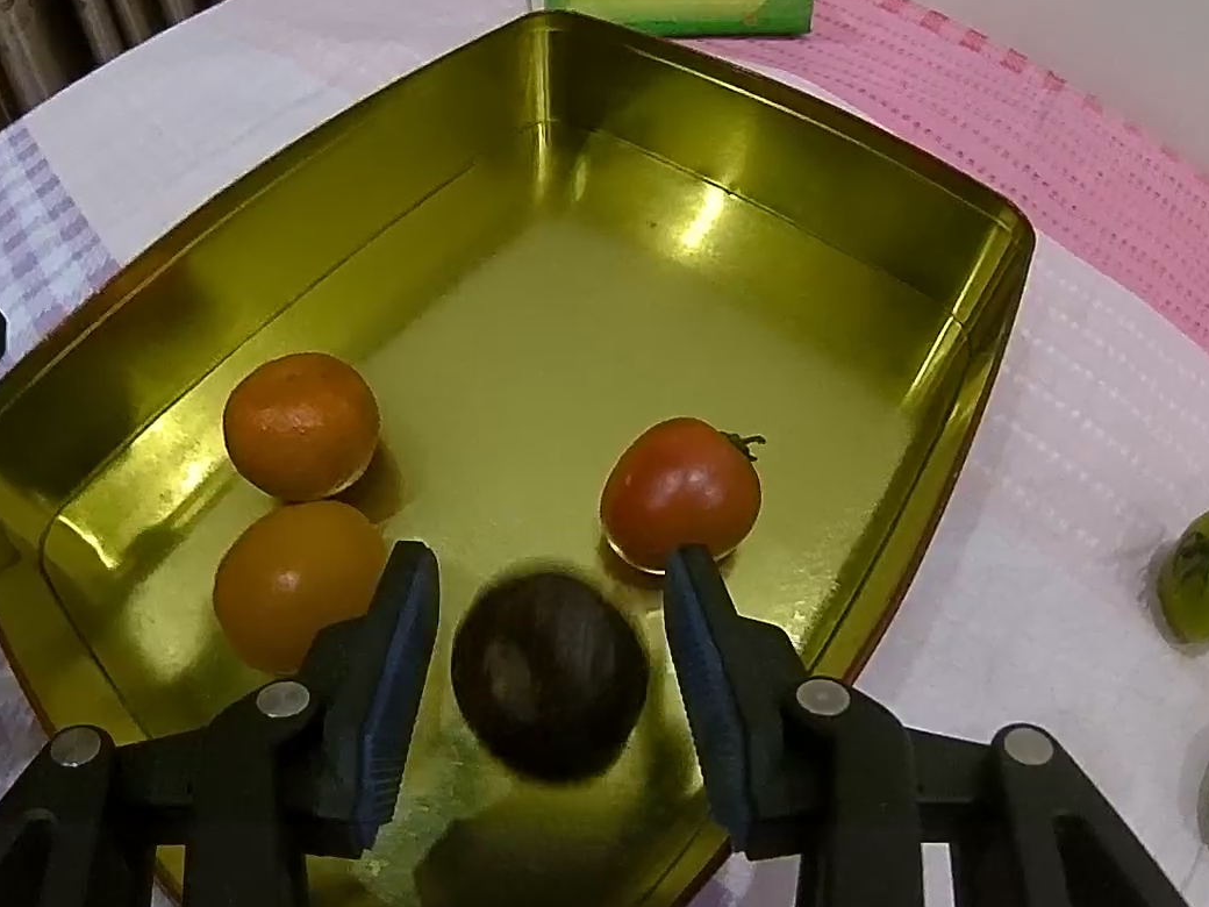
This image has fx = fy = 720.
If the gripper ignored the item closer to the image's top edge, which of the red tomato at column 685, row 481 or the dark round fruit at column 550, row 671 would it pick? The dark round fruit
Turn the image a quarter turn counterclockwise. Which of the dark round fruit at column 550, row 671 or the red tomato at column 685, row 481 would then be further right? The dark round fruit
